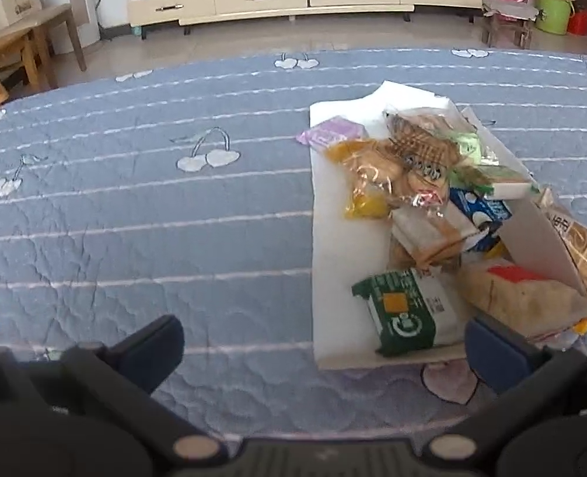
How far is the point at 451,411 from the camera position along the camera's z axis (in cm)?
23.4

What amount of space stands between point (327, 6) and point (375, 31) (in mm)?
351

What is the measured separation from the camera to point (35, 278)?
0.34 m

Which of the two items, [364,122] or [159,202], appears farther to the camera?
[364,122]

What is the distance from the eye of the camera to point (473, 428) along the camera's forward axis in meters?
0.06

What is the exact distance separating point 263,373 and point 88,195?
28.6 centimetres

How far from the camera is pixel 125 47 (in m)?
2.50

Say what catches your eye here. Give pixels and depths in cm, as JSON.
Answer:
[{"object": "flattened white box", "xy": [329, 229], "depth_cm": 36.1}]

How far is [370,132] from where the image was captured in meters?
0.45

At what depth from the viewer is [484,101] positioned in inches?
20.83

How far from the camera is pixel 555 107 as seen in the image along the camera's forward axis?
0.51m

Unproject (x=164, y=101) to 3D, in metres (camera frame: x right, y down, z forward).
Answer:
(-0.187, -0.193, 0.584)

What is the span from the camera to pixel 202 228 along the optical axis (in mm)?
376

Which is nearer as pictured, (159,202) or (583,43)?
(159,202)

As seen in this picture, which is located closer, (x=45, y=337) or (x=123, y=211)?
(x=45, y=337)

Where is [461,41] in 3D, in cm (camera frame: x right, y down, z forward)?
(97.5, -116.0, 224.4)

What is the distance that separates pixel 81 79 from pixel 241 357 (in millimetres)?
2399

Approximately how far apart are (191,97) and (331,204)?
0.32 meters
